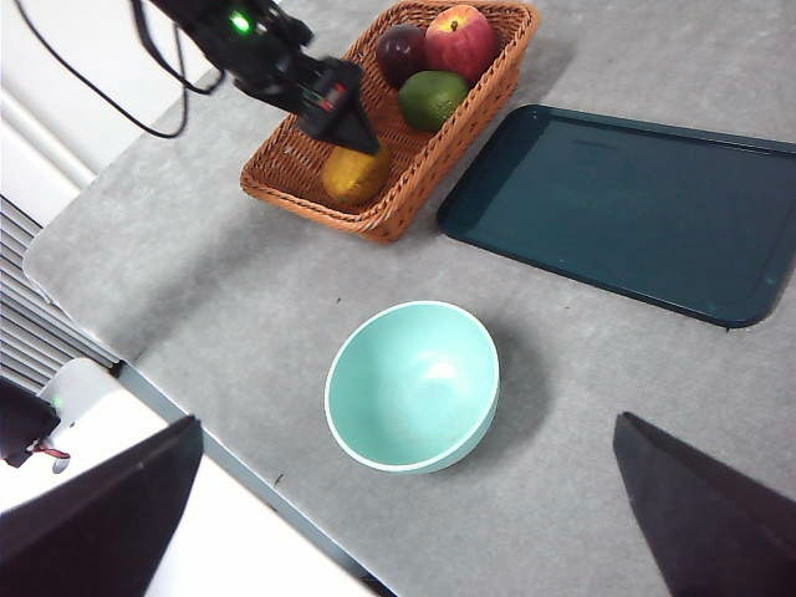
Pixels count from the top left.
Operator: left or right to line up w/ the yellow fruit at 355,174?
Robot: left
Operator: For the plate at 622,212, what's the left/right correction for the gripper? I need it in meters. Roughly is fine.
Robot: right 0.17 meters
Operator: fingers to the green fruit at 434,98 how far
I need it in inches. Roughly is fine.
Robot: ~17 inches
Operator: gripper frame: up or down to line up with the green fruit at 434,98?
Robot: up
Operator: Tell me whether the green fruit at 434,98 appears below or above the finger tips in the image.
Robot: above
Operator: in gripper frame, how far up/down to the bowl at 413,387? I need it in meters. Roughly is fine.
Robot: down 0.14 meters
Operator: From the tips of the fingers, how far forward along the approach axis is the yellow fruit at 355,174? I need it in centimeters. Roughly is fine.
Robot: ~41 centimeters
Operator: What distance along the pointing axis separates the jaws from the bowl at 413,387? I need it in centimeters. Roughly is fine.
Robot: ~26 centimeters
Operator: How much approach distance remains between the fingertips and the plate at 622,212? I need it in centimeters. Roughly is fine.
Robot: ~33 centimeters
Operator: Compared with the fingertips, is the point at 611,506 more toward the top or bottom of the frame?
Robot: bottom
